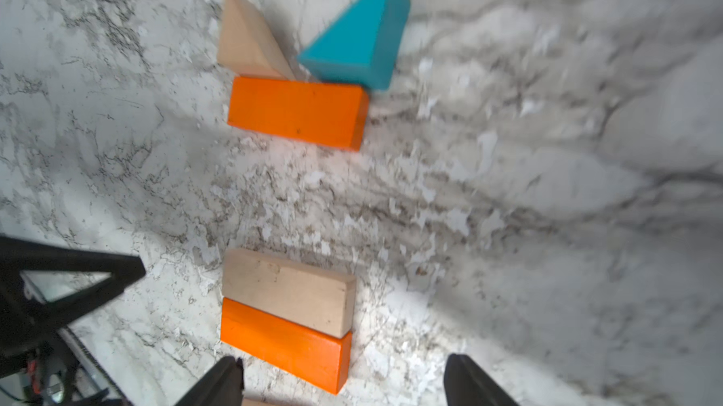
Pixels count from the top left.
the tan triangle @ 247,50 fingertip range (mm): 152
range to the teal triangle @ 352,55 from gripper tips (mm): 120
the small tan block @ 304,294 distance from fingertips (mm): 61
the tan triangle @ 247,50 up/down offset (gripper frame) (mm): up 99
